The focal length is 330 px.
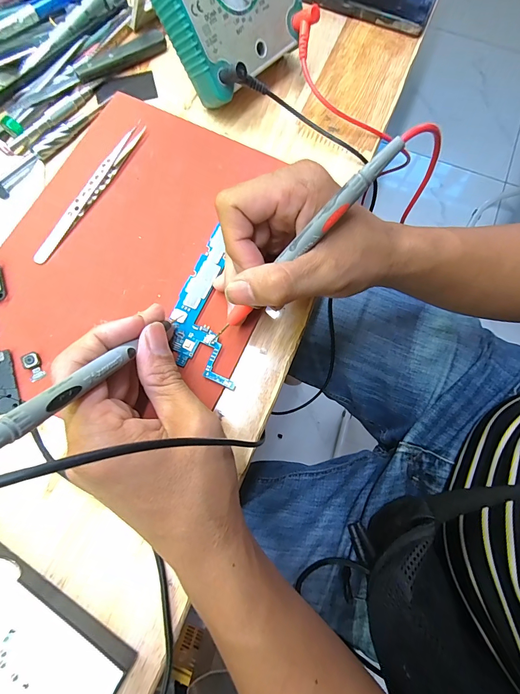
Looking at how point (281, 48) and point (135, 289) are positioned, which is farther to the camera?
point (281, 48)

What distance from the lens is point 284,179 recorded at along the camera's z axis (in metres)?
0.17

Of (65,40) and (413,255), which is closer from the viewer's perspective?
(413,255)

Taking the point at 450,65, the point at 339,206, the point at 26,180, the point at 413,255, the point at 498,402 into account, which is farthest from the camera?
the point at 450,65

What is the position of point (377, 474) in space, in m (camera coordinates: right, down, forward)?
(0.138, 0.149, 0.386)

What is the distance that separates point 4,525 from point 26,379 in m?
0.10

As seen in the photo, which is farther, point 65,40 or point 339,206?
point 65,40

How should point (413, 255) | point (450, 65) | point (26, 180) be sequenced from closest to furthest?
point (413, 255) < point (26, 180) < point (450, 65)

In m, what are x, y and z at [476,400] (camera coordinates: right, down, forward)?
(0.239, 0.059, 0.363)

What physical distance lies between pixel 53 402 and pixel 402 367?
0.34 meters

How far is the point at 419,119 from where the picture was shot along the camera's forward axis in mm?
1285

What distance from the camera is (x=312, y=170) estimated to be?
16.7cm

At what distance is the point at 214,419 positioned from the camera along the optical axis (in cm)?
16.7

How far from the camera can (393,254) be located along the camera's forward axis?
203 millimetres

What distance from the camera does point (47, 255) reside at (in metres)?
0.24

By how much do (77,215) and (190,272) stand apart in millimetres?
98

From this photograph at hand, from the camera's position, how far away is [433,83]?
4.126ft

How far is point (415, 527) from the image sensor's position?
25.3cm

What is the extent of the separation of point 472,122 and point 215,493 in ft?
5.42

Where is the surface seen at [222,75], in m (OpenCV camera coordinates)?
(-0.028, -0.204, 0.247)

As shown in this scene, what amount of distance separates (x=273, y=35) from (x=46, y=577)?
0.41 metres

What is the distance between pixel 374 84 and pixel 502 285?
0.21 m

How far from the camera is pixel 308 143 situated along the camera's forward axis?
280 millimetres
